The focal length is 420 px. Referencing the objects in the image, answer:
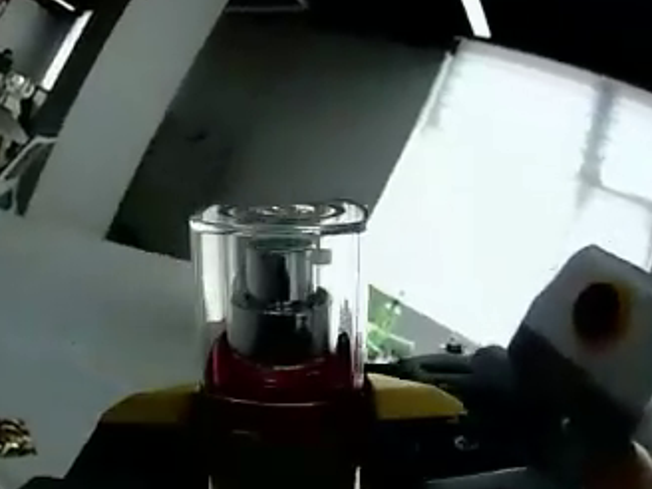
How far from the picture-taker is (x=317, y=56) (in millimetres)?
3188

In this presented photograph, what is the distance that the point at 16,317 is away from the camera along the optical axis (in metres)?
0.583

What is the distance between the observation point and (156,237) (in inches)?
137.48

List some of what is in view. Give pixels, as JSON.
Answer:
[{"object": "clear cap", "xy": [277, 279]}]

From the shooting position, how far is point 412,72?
9.147ft

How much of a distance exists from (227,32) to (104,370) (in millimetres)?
3949

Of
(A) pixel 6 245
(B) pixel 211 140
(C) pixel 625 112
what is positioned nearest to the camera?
(A) pixel 6 245

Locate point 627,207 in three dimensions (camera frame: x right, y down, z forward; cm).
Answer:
(178.7, -14.4, 201.3)

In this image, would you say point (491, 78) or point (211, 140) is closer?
point (491, 78)

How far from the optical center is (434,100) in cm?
272.0

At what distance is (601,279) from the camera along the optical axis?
5.68 inches

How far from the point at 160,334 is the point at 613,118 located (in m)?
2.679

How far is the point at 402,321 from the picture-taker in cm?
249.2

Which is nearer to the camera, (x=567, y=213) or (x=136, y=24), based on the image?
(x=567, y=213)

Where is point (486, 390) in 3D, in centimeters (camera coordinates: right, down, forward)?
(6.7, 6.2, 16.1)

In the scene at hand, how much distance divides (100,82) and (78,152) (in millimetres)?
517

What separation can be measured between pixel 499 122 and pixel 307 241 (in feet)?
9.068

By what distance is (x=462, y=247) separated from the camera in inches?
97.50
